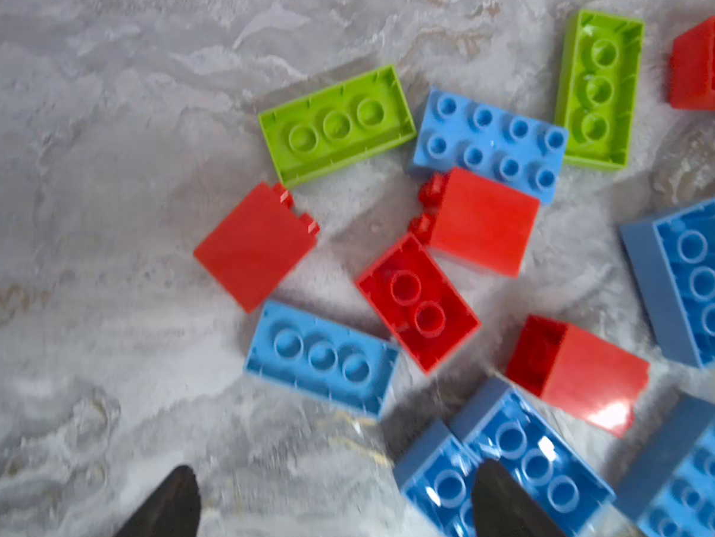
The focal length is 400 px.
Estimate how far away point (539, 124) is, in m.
0.174
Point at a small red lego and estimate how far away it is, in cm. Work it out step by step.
Location: (261, 241)
Opposite edges: (220, 283), (292, 210)
Apparent size = √((292 - 220)² + (283 - 210)²) = 103 px
Actual size ≈ 3.9 cm
Distance = focal length · actual size / apparent size = 400 · 3.9 / 103 = 15.1 cm
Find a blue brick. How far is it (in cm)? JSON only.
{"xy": [681, 251], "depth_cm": 18.3}
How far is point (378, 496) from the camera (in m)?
0.190
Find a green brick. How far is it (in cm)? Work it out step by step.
Location: (336, 127)
Opposite edges: (270, 152), (405, 100)
Apparent size = √((405 - 270)² + (152 - 100)²) = 145 px
Actual size ≈ 6.5 cm
Distance = focal length · actual size / apparent size = 400 · 6.5 / 145 = 17.9 cm
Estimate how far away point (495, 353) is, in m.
0.193
